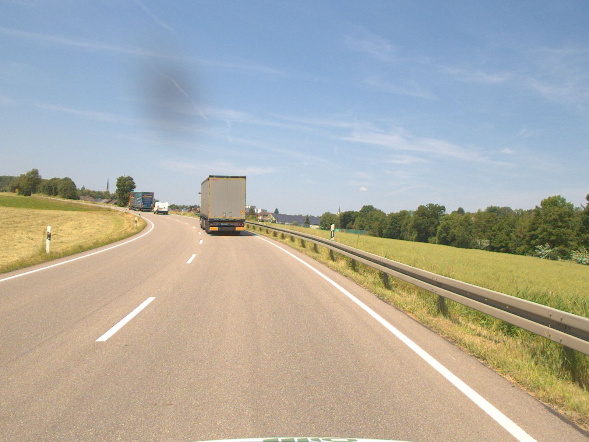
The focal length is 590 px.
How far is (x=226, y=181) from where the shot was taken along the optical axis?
40.0 metres

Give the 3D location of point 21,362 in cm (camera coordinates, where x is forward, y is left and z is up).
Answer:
(611, 284, -140)

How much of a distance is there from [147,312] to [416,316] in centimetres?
429

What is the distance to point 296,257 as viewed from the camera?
2186 cm

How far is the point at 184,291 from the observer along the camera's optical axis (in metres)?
12.1

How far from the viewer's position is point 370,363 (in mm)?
6311

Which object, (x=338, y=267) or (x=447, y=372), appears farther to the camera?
(x=338, y=267)

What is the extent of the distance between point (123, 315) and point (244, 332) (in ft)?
7.35

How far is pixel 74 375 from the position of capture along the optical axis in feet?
18.6

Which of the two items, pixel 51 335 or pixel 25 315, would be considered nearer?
pixel 51 335

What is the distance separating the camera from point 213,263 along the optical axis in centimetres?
1880

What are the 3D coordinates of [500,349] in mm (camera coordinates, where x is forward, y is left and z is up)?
(6676, -2283, -1362)

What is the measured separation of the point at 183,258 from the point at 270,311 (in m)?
12.0

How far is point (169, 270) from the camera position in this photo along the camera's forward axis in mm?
16637

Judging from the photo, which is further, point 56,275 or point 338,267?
point 338,267

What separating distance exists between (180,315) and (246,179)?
104ft

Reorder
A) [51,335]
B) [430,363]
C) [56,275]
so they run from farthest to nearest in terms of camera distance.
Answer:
1. [56,275]
2. [51,335]
3. [430,363]

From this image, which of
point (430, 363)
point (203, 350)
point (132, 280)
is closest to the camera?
point (430, 363)

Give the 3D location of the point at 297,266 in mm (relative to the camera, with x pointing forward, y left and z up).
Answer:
(18217, -98, -1331)

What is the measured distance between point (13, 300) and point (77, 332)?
3404 millimetres

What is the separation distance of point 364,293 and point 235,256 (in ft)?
35.5

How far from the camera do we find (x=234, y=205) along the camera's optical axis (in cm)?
4018

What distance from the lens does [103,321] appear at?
8530 mm
